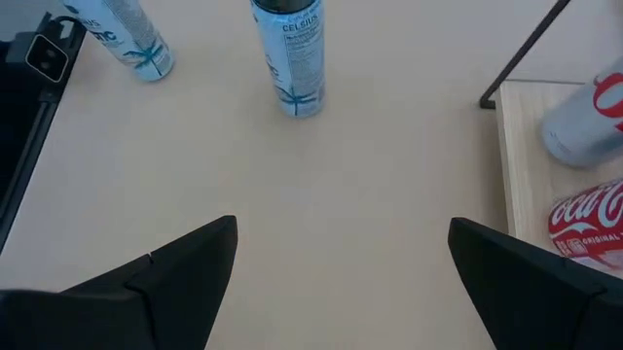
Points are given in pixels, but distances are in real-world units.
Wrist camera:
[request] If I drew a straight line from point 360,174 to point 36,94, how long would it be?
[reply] 418 mm
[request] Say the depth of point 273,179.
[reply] 355 mm
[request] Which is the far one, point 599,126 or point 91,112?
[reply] point 91,112
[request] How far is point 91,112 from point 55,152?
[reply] 62 mm
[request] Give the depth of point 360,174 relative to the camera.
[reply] 354 mm
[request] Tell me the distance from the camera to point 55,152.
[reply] 371 mm
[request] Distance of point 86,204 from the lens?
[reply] 348 mm
